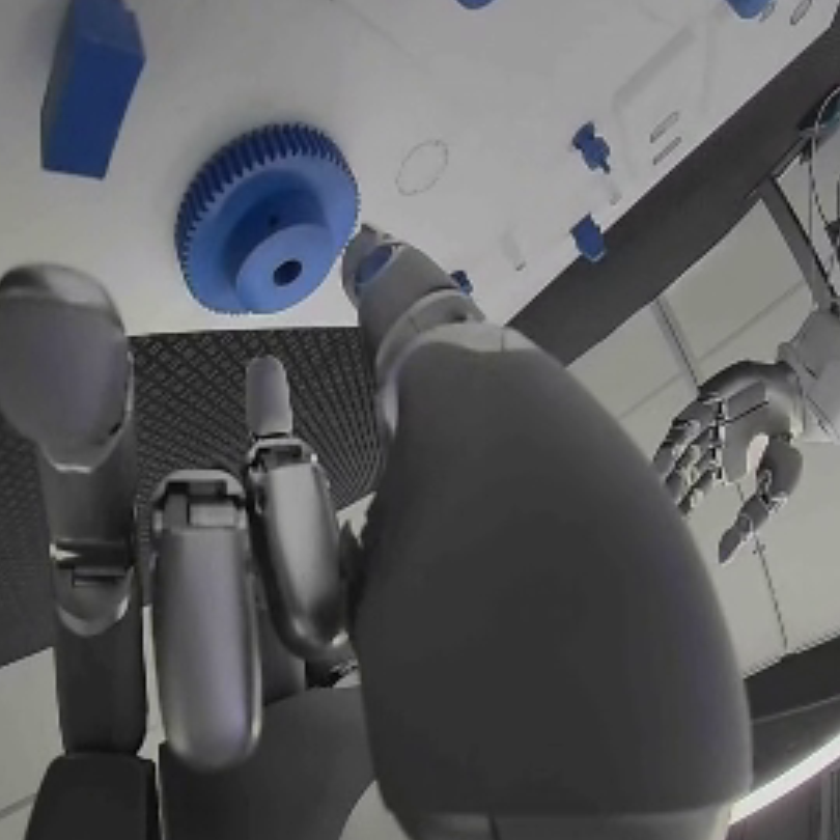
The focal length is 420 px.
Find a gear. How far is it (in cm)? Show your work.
Position in the image: (269, 213)
Endpoints: (191, 294), (338, 146)
Apparent size = sqrt((338 - 191)**2 + (294 - 146)**2) = 209 px
Physical size ~ 5.9 cm
Distance = focal length * physical size / apparent size = 420 * 5.9 / 209 = 11.9 cm
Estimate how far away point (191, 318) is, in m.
0.155
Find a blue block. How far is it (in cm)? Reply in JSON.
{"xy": [94, 82], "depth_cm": 4.9}
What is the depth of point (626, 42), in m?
0.132
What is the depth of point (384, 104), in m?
0.118
